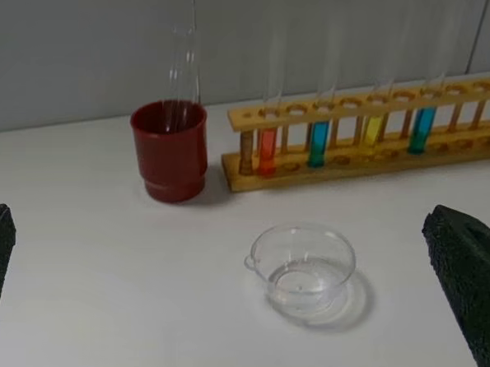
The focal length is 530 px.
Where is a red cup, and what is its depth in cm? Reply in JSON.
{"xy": [170, 152], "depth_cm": 54.7}
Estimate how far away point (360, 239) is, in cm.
50.9
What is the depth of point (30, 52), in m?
0.697
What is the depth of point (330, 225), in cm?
52.7
